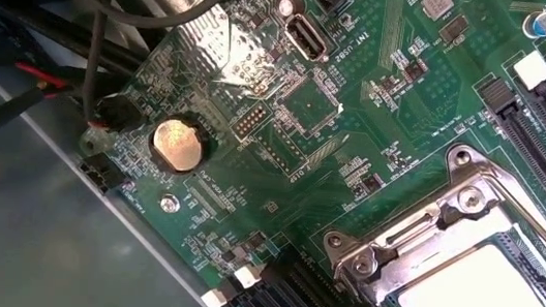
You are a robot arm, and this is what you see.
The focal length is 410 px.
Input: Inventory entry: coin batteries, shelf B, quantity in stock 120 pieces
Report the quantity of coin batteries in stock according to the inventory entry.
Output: 120 pieces
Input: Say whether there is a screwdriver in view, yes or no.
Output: no
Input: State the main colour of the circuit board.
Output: green
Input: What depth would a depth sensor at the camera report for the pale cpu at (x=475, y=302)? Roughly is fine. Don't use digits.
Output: six inches
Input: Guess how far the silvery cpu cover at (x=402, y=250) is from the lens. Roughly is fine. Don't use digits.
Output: six inches
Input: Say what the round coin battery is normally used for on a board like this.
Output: powering the clock and settings memory
